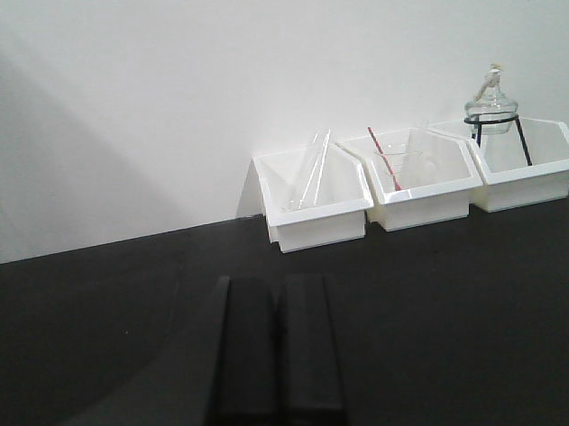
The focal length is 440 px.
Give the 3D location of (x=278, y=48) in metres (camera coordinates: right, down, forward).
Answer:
(-0.011, -0.293, 0.779)

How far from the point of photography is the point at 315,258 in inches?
25.21

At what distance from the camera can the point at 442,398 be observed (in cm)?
36.5

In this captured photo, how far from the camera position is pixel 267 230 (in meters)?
0.772

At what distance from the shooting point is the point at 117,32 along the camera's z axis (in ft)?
2.425

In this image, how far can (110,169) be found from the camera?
0.805m

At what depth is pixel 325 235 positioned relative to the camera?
0.668 metres

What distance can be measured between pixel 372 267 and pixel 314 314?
0.508 metres

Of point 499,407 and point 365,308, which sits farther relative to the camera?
point 365,308

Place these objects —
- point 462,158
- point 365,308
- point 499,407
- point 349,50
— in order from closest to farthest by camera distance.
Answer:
point 499,407
point 365,308
point 462,158
point 349,50

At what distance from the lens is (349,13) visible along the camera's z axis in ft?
2.553

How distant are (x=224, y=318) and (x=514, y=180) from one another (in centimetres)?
66.8

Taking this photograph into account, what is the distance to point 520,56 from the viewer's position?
84.4 centimetres

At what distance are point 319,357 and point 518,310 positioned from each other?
0.441 meters

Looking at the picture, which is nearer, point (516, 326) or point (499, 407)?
point (499, 407)

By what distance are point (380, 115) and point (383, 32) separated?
14.8cm

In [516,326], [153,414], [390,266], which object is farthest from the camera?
[390,266]

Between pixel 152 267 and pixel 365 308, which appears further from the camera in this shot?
pixel 152 267

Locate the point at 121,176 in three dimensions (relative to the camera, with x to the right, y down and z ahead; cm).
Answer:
(-29.9, -6.8, 81.1)

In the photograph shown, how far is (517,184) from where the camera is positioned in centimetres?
67.8

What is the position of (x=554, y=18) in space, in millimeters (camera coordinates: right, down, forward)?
(503, -364, 830)

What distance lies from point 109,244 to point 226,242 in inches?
9.68

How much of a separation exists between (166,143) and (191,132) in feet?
0.165
